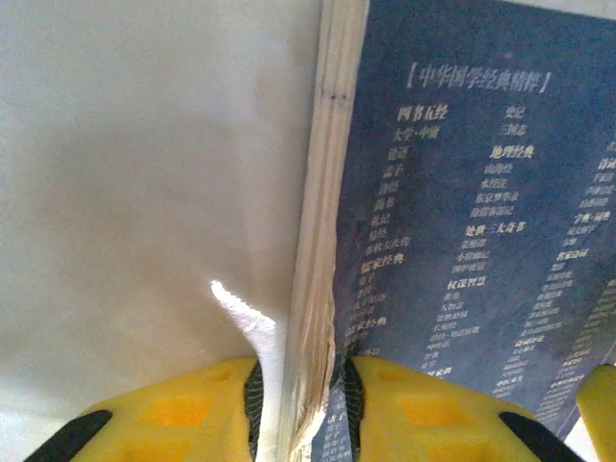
The distance between the lens and the spot at pixel (118, 353) is 74 millimetres.
The z-distance from the camera to the spot at pixel (316, 239) is 69 millimetres.
The z-distance from the camera to the spot at pixel (450, 301) is 92 millimetres.
From the spot at pixel (444, 35) to the spot at pixel (344, 168) it is 26 millimetres.
The spot at pixel (308, 331) and the spot at pixel (118, 353) sit about 38 millimetres from each other.
Looking through the camera, the spot at pixel (308, 331) is about 80 millimetres away.
Relative to the camera, the spot at pixel (444, 35) sits at a depth of 58 millimetres.
